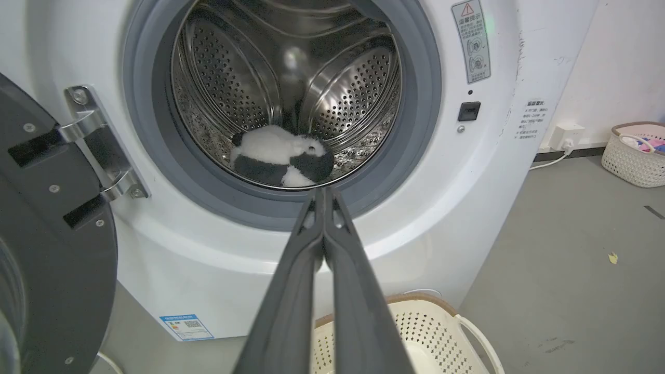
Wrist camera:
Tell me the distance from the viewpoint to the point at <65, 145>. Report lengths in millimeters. 232 millimeters
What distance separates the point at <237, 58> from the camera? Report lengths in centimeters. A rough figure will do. 57 centimeters
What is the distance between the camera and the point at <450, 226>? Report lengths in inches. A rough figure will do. 15 inches
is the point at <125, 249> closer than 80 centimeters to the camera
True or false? True
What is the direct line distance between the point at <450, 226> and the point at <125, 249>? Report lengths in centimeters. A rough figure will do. 47 centimeters
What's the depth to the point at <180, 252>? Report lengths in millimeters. 365 millimeters
